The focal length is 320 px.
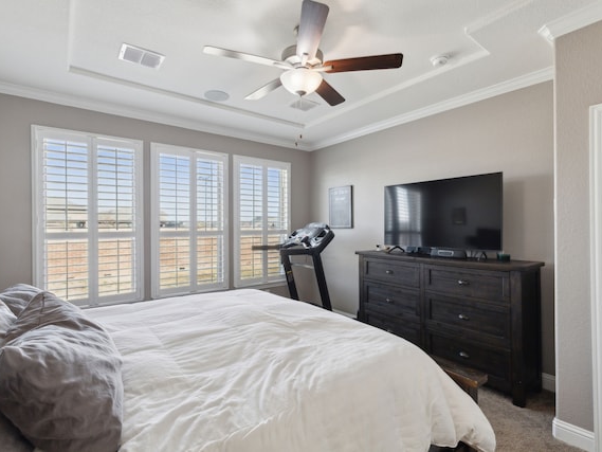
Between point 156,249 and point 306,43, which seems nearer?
point 306,43

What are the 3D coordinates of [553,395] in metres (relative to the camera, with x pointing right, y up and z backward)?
(2.10, -1.41, -2.73)

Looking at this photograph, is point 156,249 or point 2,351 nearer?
point 2,351

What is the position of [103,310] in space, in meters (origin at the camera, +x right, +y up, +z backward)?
(-1.33, -0.57, -2.13)

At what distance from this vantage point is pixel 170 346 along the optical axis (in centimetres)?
155

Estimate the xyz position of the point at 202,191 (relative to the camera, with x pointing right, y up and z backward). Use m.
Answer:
(-1.30, 0.46, -4.22)

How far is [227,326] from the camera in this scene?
1.81m

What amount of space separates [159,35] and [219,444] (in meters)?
2.52

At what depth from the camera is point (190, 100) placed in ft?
11.2

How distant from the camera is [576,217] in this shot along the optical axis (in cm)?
208

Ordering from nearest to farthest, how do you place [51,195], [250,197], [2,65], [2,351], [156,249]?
[2,351], [2,65], [51,195], [156,249], [250,197]

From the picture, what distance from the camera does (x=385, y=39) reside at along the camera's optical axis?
2350 millimetres

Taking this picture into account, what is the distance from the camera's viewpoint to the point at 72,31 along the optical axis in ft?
7.26

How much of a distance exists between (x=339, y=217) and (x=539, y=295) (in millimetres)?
2612

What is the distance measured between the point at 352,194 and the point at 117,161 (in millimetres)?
3019

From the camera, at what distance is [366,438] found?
1.20 metres

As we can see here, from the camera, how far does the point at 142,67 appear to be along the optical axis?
2.71m

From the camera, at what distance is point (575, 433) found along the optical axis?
2.10 metres

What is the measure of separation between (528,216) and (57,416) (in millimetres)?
3471

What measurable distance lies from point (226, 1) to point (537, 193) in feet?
9.55

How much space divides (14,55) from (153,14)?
1367 mm

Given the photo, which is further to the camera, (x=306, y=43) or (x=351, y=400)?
(x=306, y=43)

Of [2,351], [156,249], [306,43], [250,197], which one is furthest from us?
[250,197]
